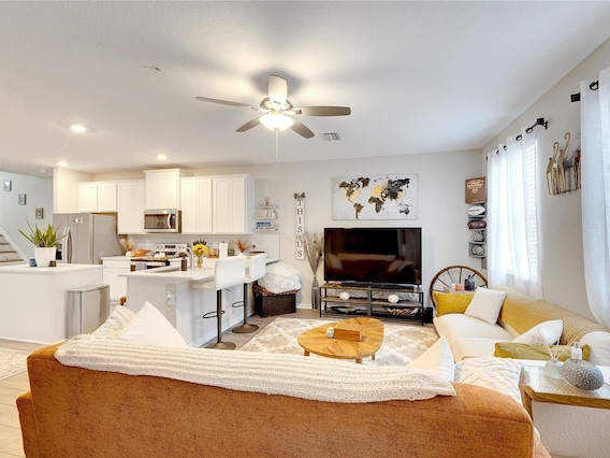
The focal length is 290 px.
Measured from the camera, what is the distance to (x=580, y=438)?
4.37 feet

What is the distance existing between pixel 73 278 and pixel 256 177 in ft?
9.92

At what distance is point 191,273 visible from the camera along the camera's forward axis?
334cm

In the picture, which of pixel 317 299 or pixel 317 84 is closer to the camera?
pixel 317 84

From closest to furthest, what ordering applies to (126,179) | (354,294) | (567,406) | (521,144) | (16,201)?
(567,406) → (521,144) → (354,294) → (126,179) → (16,201)

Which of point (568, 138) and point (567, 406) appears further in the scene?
point (568, 138)

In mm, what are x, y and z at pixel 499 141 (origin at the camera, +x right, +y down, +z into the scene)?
(2495, -1117, 3613)

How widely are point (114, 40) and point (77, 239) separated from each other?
472cm

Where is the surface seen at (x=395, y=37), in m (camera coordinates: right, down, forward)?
(0.58, -1.21, 1.82)

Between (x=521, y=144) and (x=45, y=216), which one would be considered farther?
(x=45, y=216)

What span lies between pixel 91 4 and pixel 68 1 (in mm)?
111

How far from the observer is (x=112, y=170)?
19.8 feet

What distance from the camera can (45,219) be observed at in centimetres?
690

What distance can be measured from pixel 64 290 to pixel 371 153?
4555mm

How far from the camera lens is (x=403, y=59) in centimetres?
206

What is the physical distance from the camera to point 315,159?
504cm

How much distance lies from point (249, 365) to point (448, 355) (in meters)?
0.86

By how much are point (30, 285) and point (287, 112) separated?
386 cm

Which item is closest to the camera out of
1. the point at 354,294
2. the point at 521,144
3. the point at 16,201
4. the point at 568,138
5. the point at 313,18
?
the point at 313,18

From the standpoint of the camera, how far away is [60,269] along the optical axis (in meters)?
3.82

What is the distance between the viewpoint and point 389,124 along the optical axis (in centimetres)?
333

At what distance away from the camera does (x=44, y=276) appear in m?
3.73

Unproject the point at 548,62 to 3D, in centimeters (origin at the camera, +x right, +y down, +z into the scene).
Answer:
(180, -122, 207)
